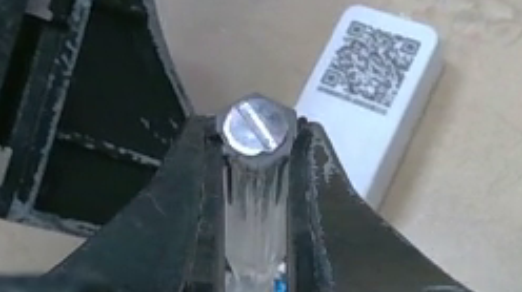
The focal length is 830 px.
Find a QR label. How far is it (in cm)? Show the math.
Pixel: (371, 61)
Edge pixels: (352, 102), (386, 31)
Size in pixels = √((386 − 352)² + (102 − 31)²) = 79 px
True size ≈ 2.6 cm
Distance from the camera = focal length × true size ÷ size in pixels = 830 × 2.6 ÷ 79 = 27.3 cm
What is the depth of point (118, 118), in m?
0.22
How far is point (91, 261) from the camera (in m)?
0.09
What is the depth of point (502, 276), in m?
0.24
